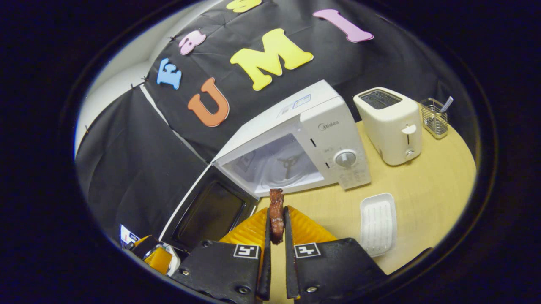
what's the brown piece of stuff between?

the two gripper fingers

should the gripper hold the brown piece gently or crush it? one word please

gently

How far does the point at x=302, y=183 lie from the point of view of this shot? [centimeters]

37.0 cm

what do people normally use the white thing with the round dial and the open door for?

it's normally used for heating up or cooking food.

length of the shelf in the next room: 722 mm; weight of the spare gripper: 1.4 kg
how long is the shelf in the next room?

the shelf in the next room is 722 mm long.

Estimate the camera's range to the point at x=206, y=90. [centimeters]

68.0 cm

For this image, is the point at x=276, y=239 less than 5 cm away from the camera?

No

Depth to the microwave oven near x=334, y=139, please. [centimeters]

20.4 cm

